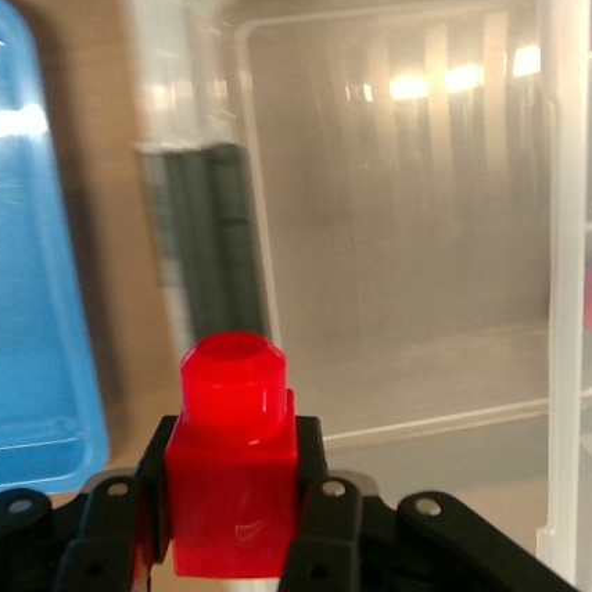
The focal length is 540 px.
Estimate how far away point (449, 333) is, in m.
0.415
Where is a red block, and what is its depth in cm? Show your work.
Pixel: (232, 452)
Edge pixels: (165, 455), (297, 455)
Size in the image = 297 - 165 = 132 px
Real size: about 3.2 cm
Depth = focal length * real size / size in the image = 540 * 3.2 / 132 = 13.1 cm
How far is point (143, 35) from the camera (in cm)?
18.7
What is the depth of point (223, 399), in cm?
12.7
